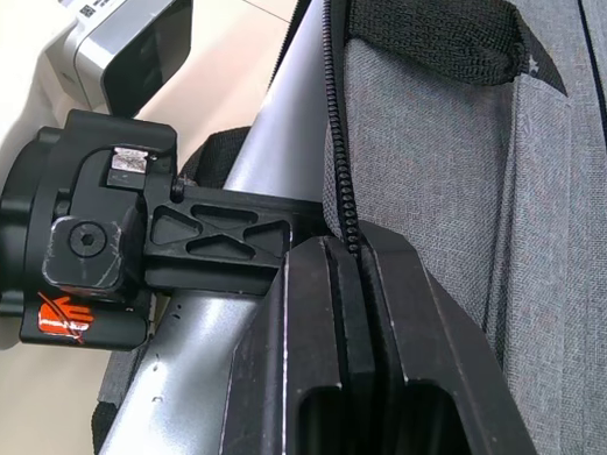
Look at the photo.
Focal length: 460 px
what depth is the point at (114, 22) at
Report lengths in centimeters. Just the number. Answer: 12.4
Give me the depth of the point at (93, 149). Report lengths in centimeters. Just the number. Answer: 11.2
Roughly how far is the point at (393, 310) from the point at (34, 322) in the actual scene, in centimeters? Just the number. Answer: 8.5
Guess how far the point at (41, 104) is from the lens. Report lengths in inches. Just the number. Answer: 4.6
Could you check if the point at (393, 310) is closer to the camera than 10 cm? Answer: yep
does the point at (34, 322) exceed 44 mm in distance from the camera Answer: yep
